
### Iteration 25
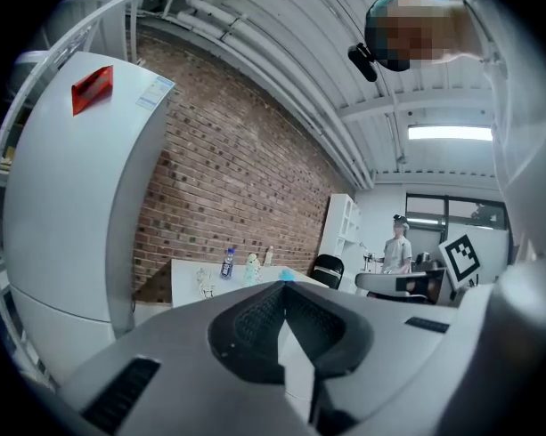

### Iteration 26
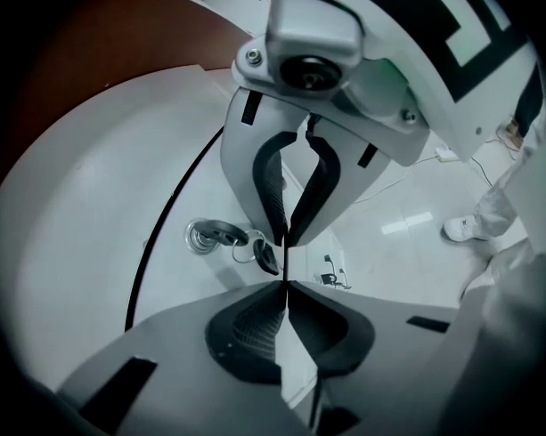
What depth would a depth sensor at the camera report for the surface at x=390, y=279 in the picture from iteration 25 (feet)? The distance from the camera to the surface at x=390, y=279 in the picture from iteration 25 comes out to 0.5 ft.
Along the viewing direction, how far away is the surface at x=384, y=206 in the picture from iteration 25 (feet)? The camera is separated from the surface at x=384, y=206 in the picture from iteration 25 by 7.6 ft.
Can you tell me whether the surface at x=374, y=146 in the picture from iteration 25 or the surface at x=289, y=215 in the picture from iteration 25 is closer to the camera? Of the two, the surface at x=374, y=146 in the picture from iteration 25 and the surface at x=289, y=215 in the picture from iteration 25, the one nearest the camera is the surface at x=289, y=215 in the picture from iteration 25.
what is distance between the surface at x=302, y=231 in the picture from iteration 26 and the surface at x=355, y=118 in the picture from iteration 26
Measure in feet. A string stretched from the surface at x=302, y=231 in the picture from iteration 26 to the surface at x=355, y=118 in the picture from iteration 26 would measure 0.3 ft.
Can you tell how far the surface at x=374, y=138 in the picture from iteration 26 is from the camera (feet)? The camera sees the surface at x=374, y=138 in the picture from iteration 26 at a depth of 0.2 ft.
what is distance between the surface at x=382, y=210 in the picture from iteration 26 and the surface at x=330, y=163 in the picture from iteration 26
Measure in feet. The distance from the surface at x=382, y=210 in the picture from iteration 26 to the surface at x=330, y=163 in the picture from iteration 26 is 2.3 ft.
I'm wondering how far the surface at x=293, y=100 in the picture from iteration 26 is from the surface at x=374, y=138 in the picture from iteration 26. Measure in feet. In the real scene, the surface at x=374, y=138 in the picture from iteration 26 and the surface at x=293, y=100 in the picture from iteration 26 are separated by 0.2 ft, point to point.
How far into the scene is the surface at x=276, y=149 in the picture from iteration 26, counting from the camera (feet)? The surface at x=276, y=149 in the picture from iteration 26 is at a depth of 0.3 ft.
